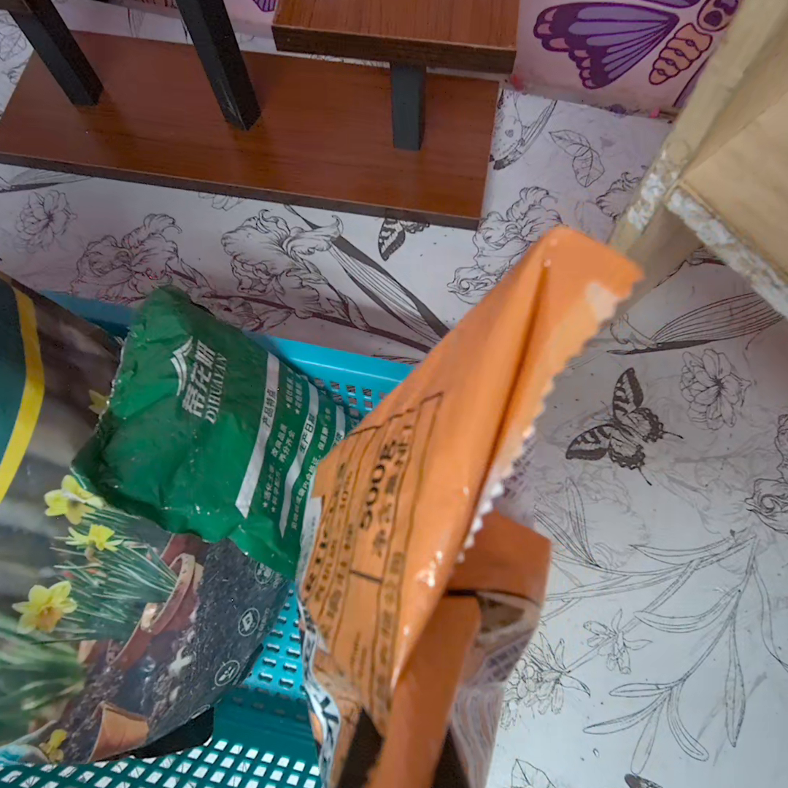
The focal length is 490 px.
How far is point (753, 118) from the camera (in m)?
0.205
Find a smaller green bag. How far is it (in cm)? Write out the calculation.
Position in the image: (215, 435)
Edges: (179, 532), (258, 343)
Span in the image = √((258 - 179)² + (532 - 343)²) = 205 px
Actual span ≈ 10.6 cm
Distance = focal length × actual span / span in the image = 490 × 10.6 / 205 = 25.3 cm
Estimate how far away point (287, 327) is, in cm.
42.1
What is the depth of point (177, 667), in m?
0.269
